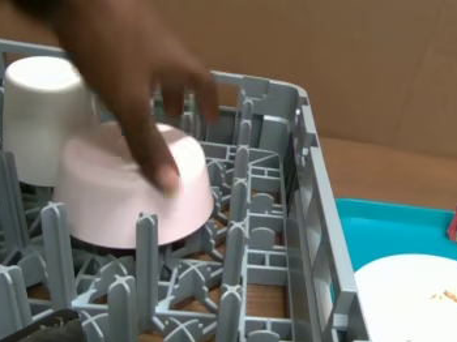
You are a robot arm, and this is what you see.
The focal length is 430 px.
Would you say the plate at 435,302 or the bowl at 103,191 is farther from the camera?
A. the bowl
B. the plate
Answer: B.
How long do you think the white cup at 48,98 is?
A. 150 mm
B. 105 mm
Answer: B.
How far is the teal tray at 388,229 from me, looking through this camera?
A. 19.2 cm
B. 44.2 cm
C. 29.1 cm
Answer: B.
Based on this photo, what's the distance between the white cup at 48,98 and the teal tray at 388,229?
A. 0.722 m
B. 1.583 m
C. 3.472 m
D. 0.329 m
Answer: D.
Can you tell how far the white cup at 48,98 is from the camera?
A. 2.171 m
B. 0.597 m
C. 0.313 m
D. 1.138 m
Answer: C.
